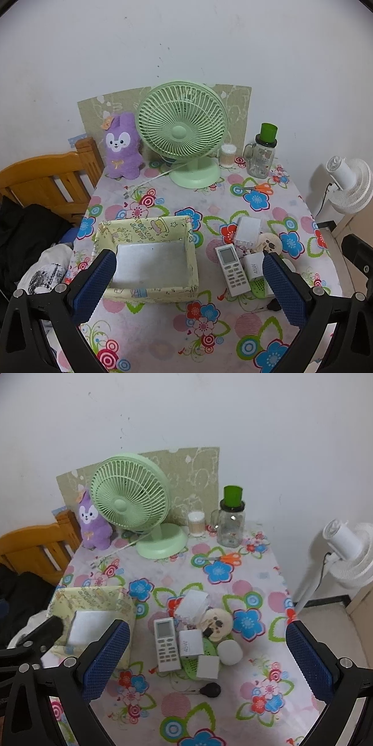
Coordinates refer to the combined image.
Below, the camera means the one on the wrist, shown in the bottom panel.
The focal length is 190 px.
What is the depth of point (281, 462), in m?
0.523
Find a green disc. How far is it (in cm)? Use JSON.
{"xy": [191, 663], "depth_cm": 34.3}
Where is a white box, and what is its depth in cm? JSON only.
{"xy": [192, 603], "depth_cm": 41.8}
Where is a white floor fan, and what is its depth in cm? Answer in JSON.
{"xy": [349, 549], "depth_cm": 55.0}
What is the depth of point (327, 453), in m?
0.478
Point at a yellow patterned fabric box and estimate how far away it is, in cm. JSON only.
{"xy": [94, 596], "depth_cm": 37.8}
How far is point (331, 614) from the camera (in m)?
1.177
